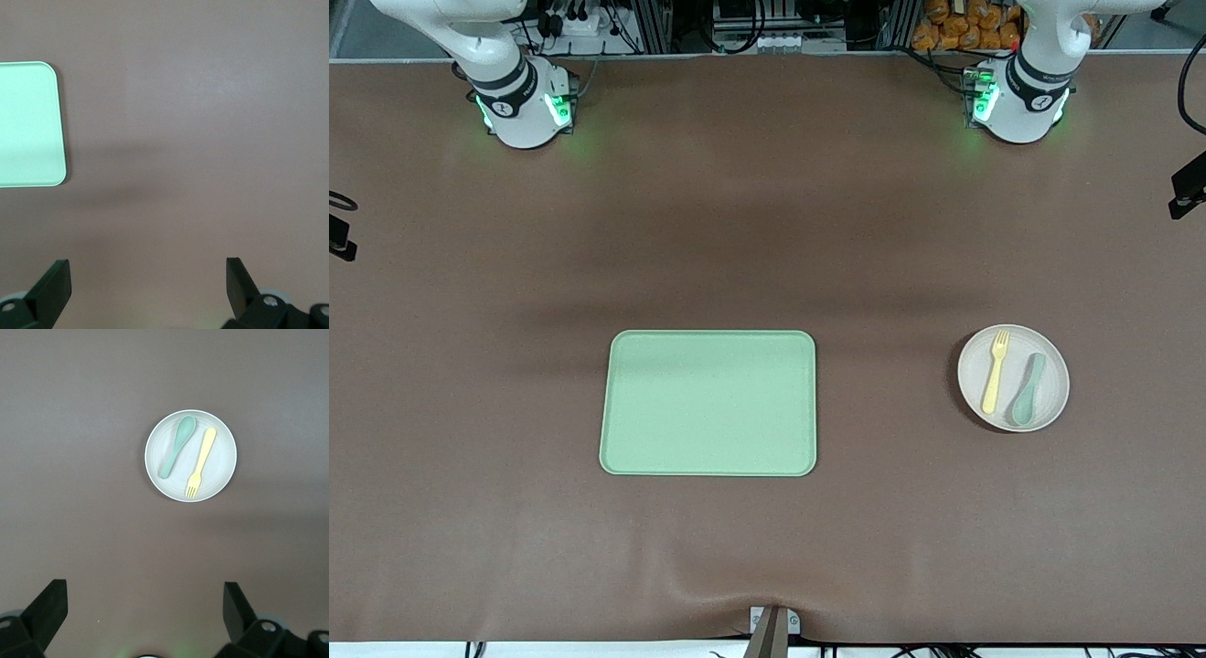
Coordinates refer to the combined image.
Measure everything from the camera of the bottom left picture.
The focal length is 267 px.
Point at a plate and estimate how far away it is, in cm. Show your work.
Position in the image: (223, 470)
Edges: (191, 409), (191, 502)
Span in the image = 502 - 409 = 93 px
Physical span ≈ 20.3 cm
Depth = focal length * physical span / span in the image = 267 * 20.3 / 93 = 58.3 cm
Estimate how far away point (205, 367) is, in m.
0.56
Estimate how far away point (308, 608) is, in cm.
65.9
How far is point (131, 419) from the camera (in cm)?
58.5
